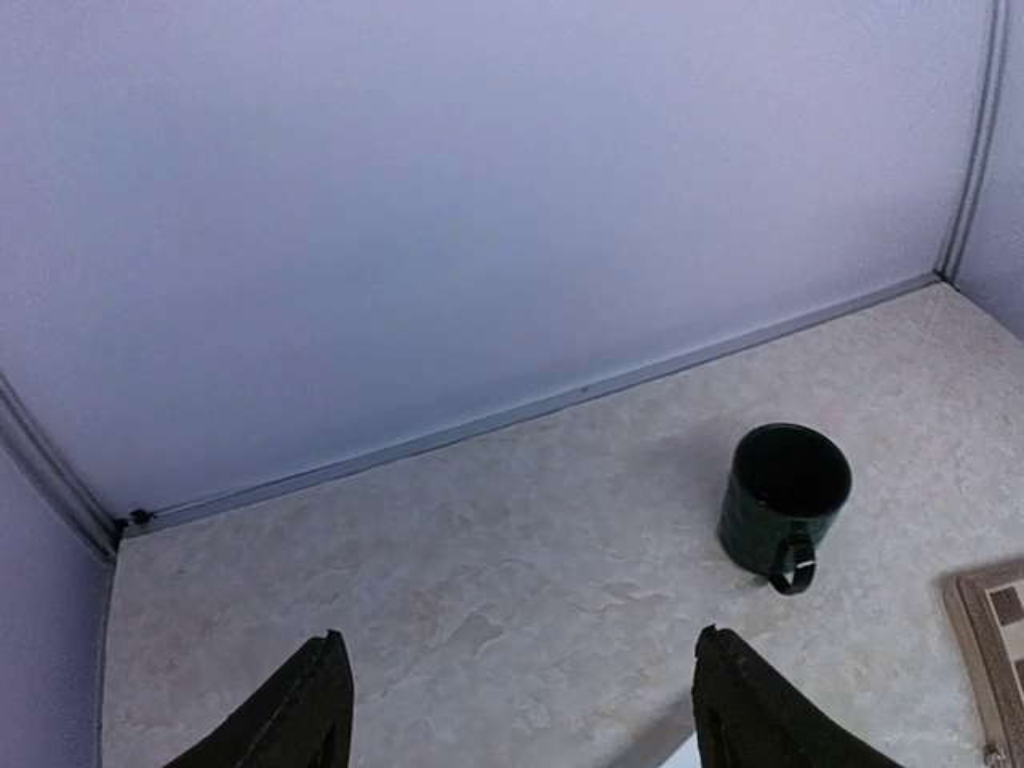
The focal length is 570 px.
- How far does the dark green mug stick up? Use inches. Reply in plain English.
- The dark green mug rises 3.4 inches from the work surface.
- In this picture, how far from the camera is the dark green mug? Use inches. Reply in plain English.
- Measured from the camera, the dark green mug is 16.0 inches away.
